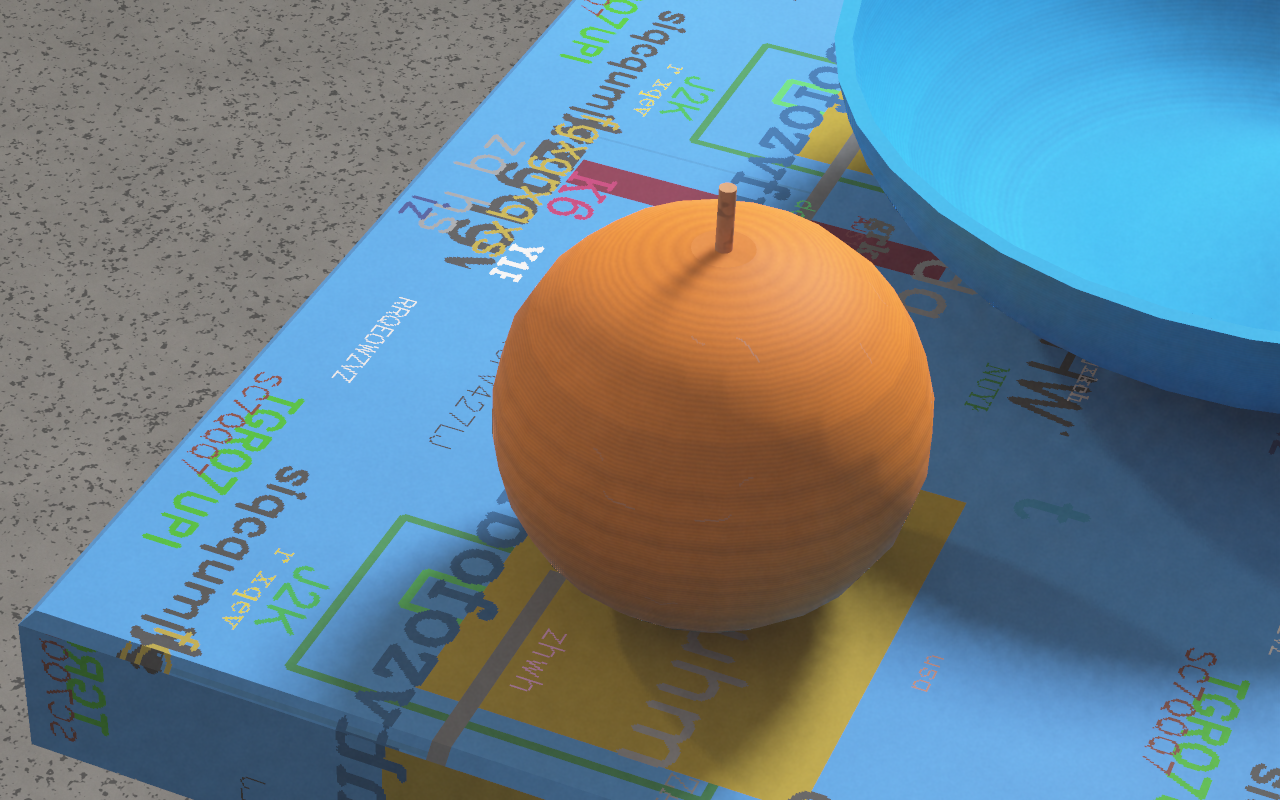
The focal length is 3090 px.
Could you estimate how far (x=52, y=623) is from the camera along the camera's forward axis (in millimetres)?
451

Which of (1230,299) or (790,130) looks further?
(790,130)

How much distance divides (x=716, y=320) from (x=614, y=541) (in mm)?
34

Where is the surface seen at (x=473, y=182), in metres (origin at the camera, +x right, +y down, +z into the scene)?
(-0.029, -0.038, 0.545)

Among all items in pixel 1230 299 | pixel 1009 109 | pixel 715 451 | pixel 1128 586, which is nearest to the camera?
pixel 715 451

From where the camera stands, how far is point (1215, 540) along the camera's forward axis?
475mm

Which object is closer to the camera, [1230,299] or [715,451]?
[715,451]

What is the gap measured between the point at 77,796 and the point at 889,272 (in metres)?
0.96

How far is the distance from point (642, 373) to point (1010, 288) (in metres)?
0.08

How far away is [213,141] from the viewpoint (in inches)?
73.25

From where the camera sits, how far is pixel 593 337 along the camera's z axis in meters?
0.42

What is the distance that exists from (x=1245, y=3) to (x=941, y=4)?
6.3 centimetres

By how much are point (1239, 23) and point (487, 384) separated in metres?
0.17

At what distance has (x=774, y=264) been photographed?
1.402 feet

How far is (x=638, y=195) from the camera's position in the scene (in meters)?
0.54

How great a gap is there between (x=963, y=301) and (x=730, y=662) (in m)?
0.10

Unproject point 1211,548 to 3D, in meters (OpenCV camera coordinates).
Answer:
(0.088, 0.023, 0.473)

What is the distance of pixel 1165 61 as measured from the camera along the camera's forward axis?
56.5 centimetres

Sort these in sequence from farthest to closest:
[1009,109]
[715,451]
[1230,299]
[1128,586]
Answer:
[1009,109] > [1230,299] > [1128,586] > [715,451]

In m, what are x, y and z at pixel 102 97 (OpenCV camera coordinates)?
(-0.330, -0.186, 1.895)

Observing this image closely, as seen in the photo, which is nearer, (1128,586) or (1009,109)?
(1128,586)

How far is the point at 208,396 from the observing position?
166.3 cm

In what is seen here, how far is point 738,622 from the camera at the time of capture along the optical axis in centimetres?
43.5
